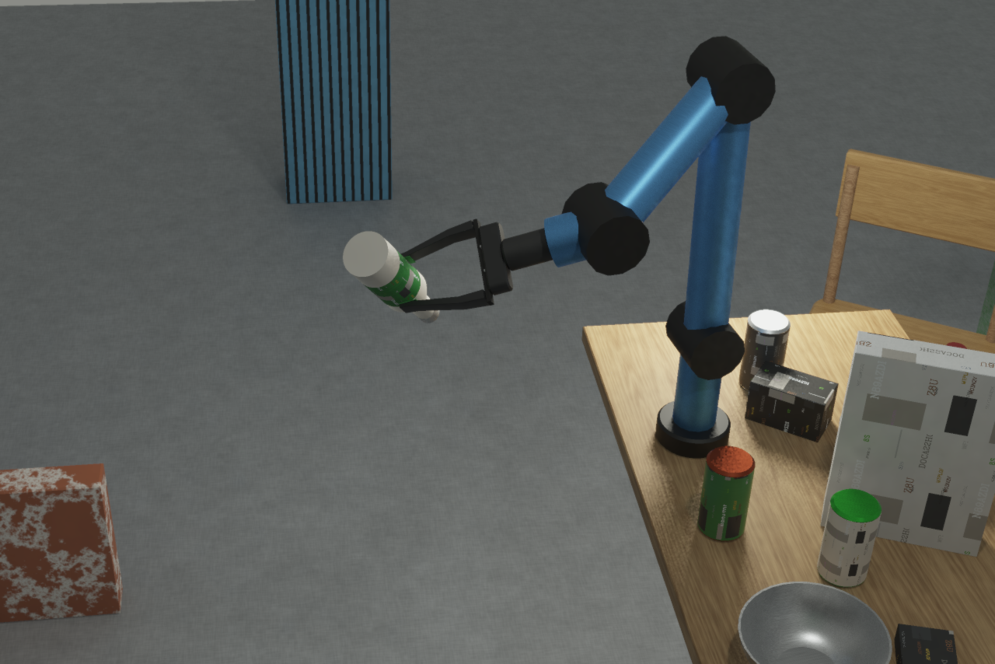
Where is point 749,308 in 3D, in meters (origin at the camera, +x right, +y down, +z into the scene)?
(0.743, -0.070, 4.277)

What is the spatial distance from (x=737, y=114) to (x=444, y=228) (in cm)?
280.7

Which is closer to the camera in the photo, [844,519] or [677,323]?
[844,519]

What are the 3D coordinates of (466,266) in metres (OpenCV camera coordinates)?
(-0.094, -0.200, 4.428)

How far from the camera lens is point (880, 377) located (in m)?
1.883

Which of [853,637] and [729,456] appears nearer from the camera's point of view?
[853,637]

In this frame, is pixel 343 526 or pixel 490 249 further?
pixel 343 526

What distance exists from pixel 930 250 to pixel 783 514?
276.1cm

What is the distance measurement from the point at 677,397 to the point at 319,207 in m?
2.745

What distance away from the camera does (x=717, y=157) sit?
6.238 ft

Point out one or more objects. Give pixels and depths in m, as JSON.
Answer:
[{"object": "bottle", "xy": [385, 272], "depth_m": 1.785}]

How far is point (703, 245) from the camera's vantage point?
6.499 ft

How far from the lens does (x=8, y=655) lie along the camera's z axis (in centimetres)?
305.6

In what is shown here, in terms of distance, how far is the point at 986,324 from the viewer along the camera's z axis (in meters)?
4.004

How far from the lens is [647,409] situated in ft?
7.397

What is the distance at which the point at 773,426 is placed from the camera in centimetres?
222.1

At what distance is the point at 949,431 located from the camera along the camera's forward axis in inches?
74.75

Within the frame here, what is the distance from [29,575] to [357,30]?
2.050 metres
